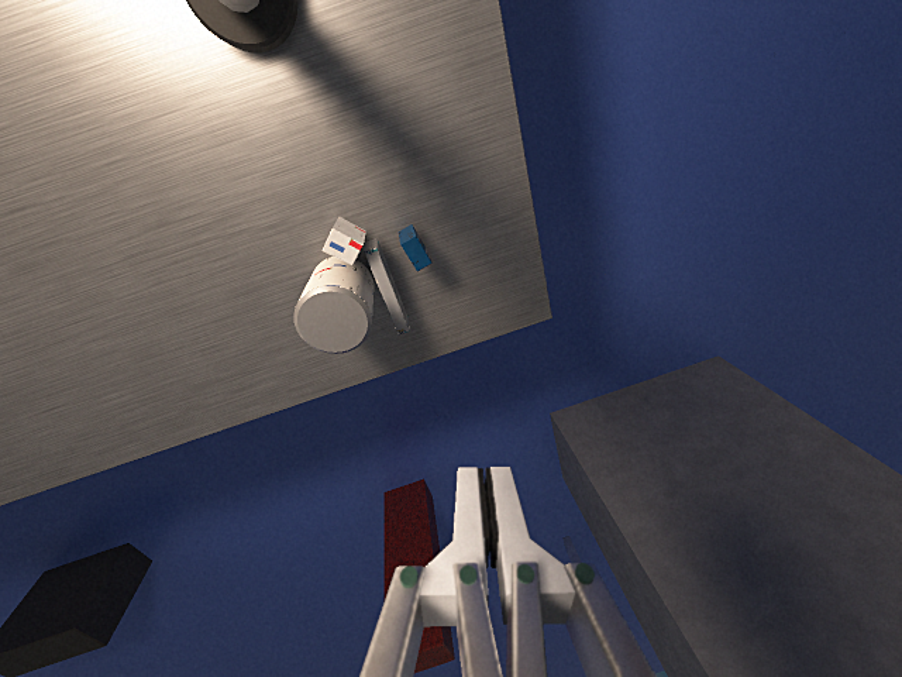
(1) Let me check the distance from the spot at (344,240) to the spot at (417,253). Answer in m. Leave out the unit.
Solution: 0.08
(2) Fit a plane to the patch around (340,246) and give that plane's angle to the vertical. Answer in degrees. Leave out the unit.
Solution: 90
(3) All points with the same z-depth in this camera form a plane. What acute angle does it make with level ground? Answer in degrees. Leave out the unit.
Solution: 30
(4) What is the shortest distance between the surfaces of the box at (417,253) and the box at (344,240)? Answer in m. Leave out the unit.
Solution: 0.04
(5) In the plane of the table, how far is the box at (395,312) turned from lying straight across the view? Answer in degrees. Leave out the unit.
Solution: 74
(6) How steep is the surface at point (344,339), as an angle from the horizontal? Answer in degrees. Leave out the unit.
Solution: 0
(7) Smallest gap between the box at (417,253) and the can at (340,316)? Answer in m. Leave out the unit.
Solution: 0.05
